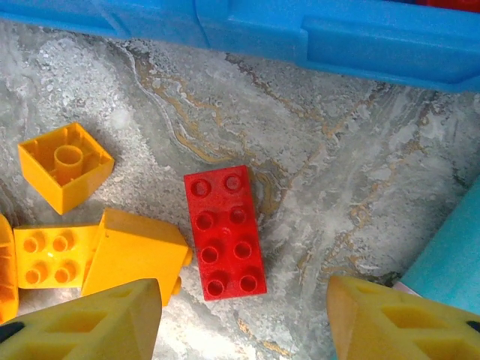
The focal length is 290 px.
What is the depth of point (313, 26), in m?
0.10
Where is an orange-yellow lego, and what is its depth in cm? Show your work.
Location: (64, 163)
Edges: (38, 137), (92, 193)
Apparent size = sqrt((92 - 38)**2 + (193 - 137)**2) = 78 px
Real size ~ 3.9 cm
Distance from the camera = focal length * real size / apparent size = 290 * 3.9 / 78 = 14.5 cm
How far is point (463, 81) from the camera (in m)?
0.12
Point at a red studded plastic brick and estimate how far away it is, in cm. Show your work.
Location: (219, 194)
Edges: (215, 170), (236, 296)
Apparent size = sqrt((236 - 215)**2 + (296 - 170)**2) = 128 px
Real size ~ 6.3 cm
Distance from the camera = focal length * real size / apparent size = 290 * 6.3 / 128 = 14.3 cm
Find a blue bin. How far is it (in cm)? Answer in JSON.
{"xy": [394, 41], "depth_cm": 10.0}
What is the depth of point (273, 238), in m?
0.16
